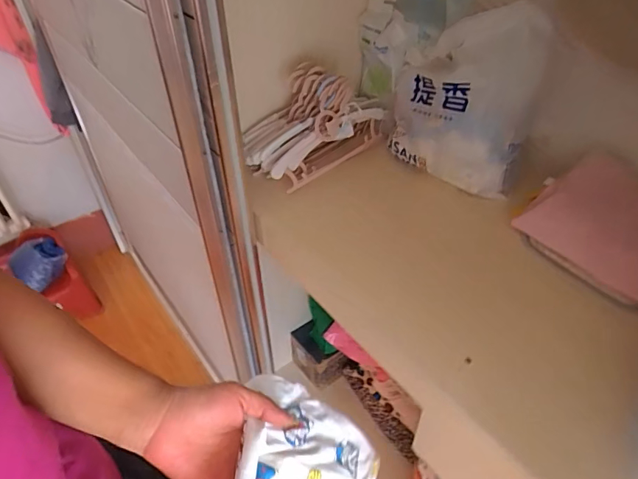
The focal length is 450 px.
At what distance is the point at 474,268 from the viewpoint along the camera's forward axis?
69.9 cm

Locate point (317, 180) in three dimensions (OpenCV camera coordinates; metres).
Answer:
(-0.003, -0.107, 0.813)

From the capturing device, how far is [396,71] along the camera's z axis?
0.81m

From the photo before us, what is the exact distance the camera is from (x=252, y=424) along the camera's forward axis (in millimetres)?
402

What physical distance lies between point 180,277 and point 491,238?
1.42 metres

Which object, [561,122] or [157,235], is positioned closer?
[561,122]

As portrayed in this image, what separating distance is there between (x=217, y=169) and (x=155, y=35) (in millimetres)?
210

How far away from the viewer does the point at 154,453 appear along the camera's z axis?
1.235 ft

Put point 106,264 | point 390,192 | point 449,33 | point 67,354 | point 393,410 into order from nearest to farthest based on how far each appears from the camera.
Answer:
point 67,354
point 449,33
point 390,192
point 393,410
point 106,264

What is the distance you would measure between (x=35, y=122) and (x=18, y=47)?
238 mm

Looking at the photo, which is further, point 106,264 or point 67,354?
point 106,264

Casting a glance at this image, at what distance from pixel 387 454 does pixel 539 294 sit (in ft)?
2.35

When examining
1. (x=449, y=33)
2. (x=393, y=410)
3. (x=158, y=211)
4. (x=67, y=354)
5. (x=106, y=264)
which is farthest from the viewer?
(x=106, y=264)

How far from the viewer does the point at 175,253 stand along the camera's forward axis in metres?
1.80

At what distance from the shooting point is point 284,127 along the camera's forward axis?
0.79 m

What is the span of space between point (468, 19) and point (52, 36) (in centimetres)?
114.1

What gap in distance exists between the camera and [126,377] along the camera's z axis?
0.39 m

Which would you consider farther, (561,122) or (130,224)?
(130,224)

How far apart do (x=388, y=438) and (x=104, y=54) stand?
1104mm

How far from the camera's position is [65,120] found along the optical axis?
1421mm

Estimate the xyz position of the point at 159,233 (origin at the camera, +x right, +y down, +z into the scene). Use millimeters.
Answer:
(-633, -22, 1770)

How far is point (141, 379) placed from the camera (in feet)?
1.30

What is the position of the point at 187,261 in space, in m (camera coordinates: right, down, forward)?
(-0.535, 0.091, 1.814)
